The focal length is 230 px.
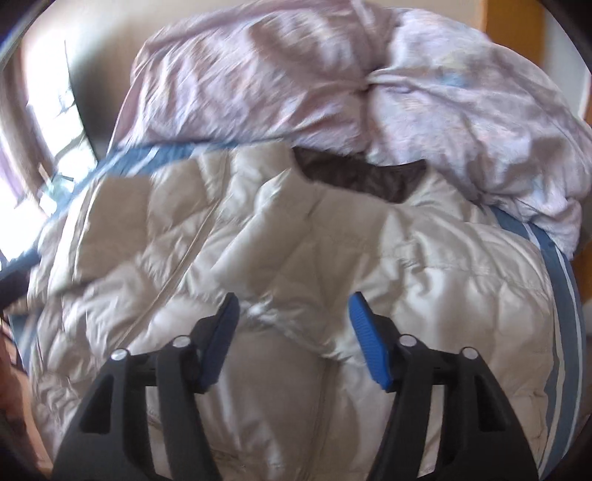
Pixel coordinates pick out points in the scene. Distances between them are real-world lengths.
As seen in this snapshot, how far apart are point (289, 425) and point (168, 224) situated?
22.4cm

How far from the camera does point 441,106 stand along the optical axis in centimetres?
24.0

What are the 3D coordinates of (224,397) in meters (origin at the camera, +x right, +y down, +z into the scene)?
(-0.042, 0.092, 0.107)

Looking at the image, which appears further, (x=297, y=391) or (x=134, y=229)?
(x=134, y=229)

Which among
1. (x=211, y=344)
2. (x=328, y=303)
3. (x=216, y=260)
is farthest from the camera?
(x=216, y=260)

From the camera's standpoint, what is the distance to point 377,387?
0.125 metres

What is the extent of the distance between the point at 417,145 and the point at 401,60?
14.3 centimetres

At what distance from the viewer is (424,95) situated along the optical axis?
25.0cm

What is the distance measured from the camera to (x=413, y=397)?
48 millimetres

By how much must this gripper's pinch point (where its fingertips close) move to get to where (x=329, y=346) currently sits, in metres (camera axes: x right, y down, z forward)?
(0.024, 0.040, 0.023)

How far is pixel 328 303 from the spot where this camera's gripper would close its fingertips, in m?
0.051

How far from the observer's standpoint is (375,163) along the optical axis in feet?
0.949

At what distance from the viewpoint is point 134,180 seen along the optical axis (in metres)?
0.261

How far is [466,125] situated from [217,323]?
1.242 ft

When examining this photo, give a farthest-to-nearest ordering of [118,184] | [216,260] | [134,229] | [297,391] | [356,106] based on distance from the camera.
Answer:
1. [356,106]
2. [118,184]
3. [134,229]
4. [216,260]
5. [297,391]

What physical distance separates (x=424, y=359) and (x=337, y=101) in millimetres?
328

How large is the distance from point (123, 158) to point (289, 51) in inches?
16.27

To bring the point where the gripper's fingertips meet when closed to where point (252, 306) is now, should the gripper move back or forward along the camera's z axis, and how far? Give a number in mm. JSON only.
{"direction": "forward", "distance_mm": 27}

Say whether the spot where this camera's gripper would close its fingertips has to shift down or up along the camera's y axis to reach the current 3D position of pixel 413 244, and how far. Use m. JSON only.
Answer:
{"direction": "up", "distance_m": 0.033}

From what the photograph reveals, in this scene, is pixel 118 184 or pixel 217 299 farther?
pixel 118 184

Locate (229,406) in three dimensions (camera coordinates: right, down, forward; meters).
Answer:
(-0.039, 0.097, 0.104)

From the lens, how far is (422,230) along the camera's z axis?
0.736 feet

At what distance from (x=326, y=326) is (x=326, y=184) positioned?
0.176 metres

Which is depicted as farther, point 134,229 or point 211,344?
point 134,229

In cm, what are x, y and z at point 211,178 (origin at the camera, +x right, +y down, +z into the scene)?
(-10.7, -8.1, 26.9)

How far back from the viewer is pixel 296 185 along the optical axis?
0.194 m

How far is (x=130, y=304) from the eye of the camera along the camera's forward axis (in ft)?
0.489
